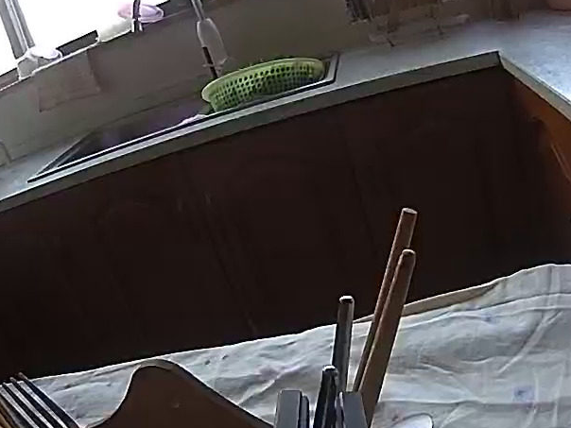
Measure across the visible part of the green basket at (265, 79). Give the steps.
Physical span ~ 26.6 cm
Opposite edges: (204, 99), (323, 62)
Span in pixels = sqrt((323 - 204)**2 + (99 - 62)**2) = 125 px
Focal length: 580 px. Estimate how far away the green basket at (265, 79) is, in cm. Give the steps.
Depth = focal length * physical span / span in pixels = 580 * 26.6 / 125 = 123.4 cm
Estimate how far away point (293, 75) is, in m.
1.18
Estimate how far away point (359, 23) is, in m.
1.42
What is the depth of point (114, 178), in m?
1.19
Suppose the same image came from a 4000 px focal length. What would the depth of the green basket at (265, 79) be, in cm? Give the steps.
Depth = focal length * physical span / span in pixels = 4000 * 26.6 / 125 = 851.2 cm
